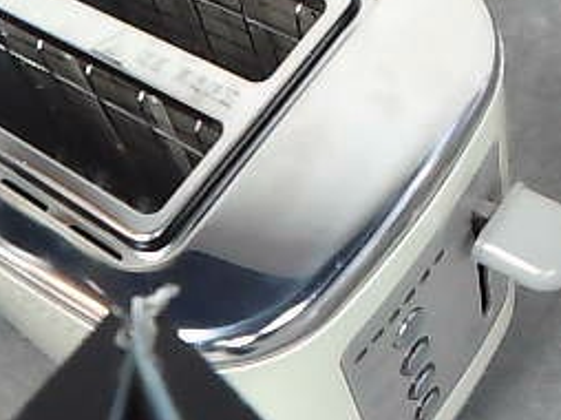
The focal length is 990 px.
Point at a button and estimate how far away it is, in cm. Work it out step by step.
Pixel: (531, 237)
Endpoints: (515, 282), (555, 201)
Size in the image = sqrt((555 - 515)^2 + (282 - 201)^2) = 90 px
True size: about 2.8 cm
Depth = focal length * true size / size in the image = 990 * 2.8 / 90 = 30.8 cm
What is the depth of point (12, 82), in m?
0.399
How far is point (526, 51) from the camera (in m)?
0.493
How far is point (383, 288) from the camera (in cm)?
27.2
